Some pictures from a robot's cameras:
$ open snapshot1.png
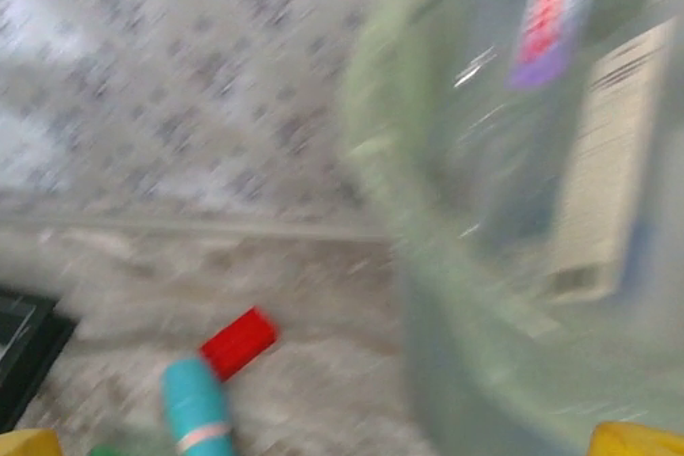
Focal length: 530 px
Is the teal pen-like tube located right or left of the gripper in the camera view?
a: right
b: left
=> b
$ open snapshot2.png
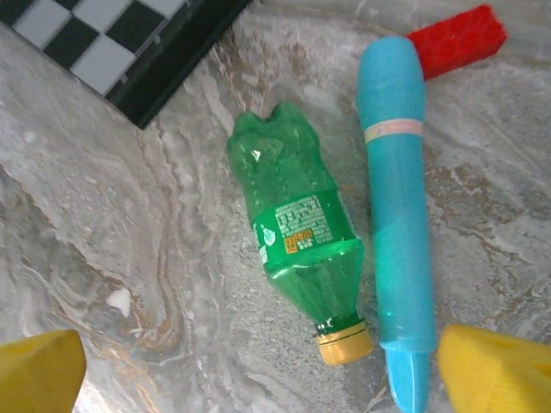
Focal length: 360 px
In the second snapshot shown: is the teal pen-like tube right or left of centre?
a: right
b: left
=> a
